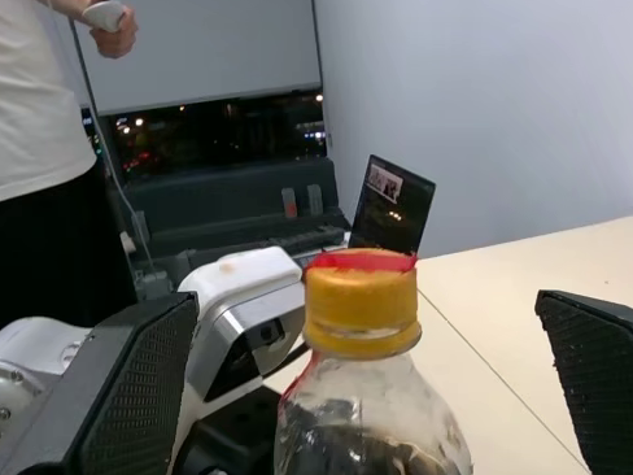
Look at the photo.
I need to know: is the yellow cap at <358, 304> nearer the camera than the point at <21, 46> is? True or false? True
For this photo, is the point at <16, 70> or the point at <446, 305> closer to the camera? The point at <446, 305> sits closer.
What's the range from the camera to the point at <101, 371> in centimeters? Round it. Estimated at 7 cm.
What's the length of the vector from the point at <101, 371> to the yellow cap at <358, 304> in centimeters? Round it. It comes to 5 cm.
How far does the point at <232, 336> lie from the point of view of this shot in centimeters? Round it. I'd estimate 15 cm.
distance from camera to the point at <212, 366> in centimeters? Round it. I'd say 16 cm.
